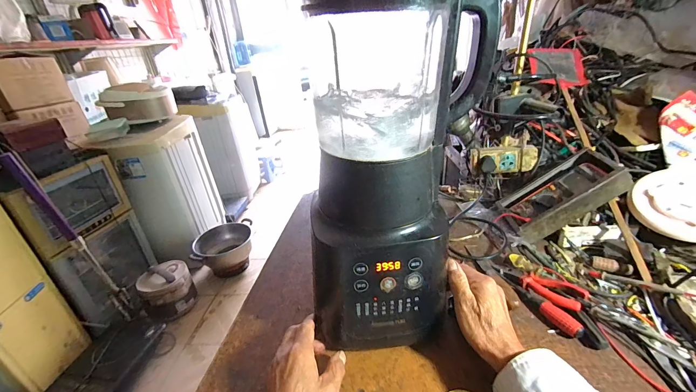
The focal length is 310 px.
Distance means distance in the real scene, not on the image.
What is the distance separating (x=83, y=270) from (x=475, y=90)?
64.75 inches

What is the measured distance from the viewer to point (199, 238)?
1.75m

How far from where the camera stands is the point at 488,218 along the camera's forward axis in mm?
670

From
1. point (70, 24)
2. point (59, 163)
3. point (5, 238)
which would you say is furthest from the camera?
point (70, 24)

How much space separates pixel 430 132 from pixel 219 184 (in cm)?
236.9

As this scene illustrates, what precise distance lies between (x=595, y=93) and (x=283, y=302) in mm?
953

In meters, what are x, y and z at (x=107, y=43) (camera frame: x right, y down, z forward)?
(-1.625, -1.028, 2.112)

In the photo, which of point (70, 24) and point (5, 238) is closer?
point (5, 238)

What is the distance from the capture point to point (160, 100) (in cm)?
167.9

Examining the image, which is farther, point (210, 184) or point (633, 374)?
point (210, 184)

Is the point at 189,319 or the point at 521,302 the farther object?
the point at 189,319

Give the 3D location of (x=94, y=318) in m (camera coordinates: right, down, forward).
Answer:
(-1.089, 0.526, 1.343)

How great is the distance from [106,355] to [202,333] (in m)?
0.35

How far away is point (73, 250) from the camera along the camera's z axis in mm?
1288

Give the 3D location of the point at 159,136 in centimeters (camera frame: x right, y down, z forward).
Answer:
(-94.7, -29.8, 157.7)

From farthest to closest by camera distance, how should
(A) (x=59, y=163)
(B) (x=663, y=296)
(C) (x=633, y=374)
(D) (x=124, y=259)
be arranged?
(D) (x=124, y=259), (A) (x=59, y=163), (B) (x=663, y=296), (C) (x=633, y=374)

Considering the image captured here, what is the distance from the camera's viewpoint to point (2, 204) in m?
1.04

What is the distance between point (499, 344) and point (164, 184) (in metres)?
1.69

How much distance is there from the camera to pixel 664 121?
0.69 meters

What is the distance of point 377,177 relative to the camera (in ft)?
1.09

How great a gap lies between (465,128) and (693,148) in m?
0.45

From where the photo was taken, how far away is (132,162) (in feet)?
4.93

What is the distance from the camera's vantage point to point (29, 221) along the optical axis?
112.1cm
